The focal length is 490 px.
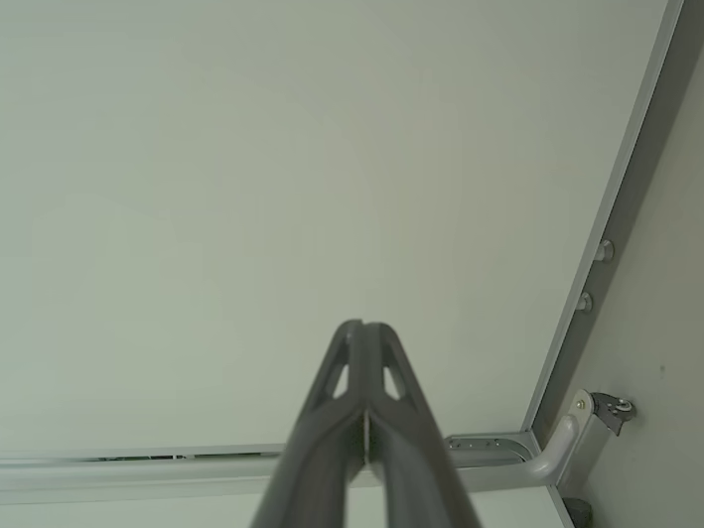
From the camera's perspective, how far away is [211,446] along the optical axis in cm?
82.2

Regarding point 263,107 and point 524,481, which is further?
point 524,481

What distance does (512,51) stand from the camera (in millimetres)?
549

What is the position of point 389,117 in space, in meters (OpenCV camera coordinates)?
(0.045, -0.172, 0.581)

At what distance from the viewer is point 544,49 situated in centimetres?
55.0

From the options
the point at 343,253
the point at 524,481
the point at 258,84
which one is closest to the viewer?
the point at 258,84

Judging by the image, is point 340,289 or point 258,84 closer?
point 258,84

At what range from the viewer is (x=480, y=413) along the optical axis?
85.1 cm

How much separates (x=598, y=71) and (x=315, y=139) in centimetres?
33.5

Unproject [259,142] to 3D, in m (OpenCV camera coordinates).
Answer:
(-0.109, -0.144, 0.583)

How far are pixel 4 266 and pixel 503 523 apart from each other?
2.602ft

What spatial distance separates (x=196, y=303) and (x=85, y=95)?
0.29 m

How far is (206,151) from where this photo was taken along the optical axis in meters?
0.58

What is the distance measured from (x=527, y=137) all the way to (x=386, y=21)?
21.8 cm

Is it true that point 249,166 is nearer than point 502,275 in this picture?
Yes

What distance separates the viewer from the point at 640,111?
59.4 cm

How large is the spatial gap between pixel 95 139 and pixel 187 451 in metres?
0.54

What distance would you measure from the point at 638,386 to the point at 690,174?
29.6 centimetres

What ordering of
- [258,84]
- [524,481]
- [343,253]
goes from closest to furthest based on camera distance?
[258,84] → [343,253] → [524,481]

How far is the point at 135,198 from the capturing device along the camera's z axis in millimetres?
597

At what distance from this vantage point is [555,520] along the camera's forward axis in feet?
2.35

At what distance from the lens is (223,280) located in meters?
0.67

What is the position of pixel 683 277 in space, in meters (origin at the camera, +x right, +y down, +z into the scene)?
(0.412, 0.017, 0.596)
